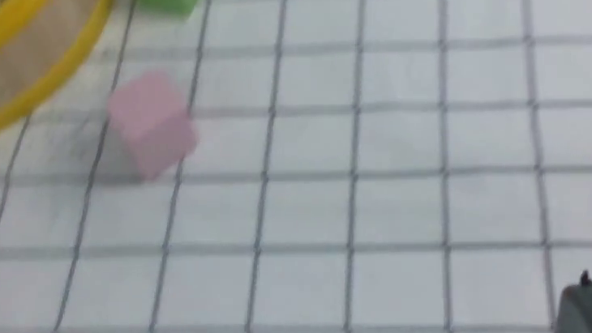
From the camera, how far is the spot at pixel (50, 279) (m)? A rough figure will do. 0.38 metres
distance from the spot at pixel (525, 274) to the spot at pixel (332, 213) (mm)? 99 millimetres
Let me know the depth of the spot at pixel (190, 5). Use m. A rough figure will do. 0.45 metres
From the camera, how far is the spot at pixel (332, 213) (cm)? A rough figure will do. 38 centimetres
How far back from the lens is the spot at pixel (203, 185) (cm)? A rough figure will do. 40 centimetres
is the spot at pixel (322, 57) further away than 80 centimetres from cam no
